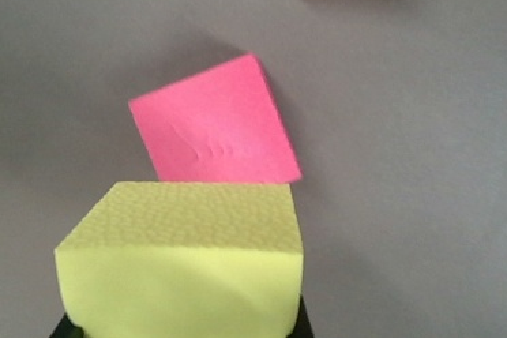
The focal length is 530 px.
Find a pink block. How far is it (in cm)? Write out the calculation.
Location: (210, 127)
Endpoints: (153, 163), (278, 114)
Size in the image = √((278 - 153)² + (163 - 114)²) = 134 px
Physical size ≈ 6.1 cm
Depth = focal length · physical size / size in the image = 530 · 6.1 / 134 = 24.1 cm
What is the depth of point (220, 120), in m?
0.237
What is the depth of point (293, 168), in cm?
23.7
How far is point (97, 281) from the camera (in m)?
0.130
